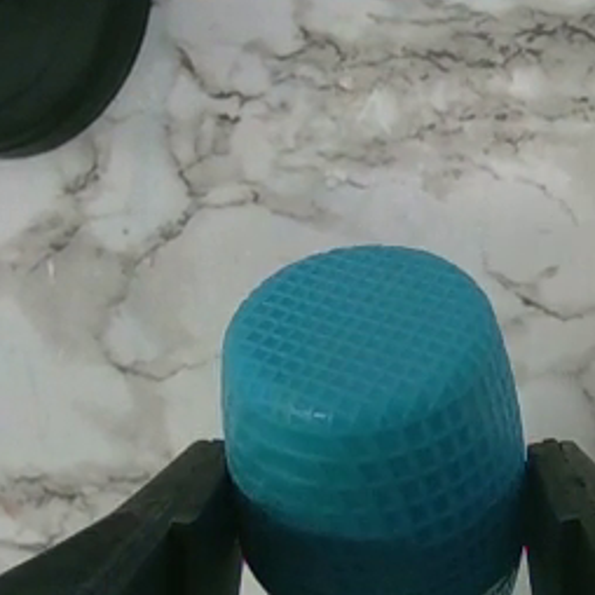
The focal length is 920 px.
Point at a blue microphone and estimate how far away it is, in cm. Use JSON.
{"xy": [371, 408], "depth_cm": 10.8}
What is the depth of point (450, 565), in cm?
11.9
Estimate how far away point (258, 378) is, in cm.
11.2
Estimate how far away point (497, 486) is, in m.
0.120
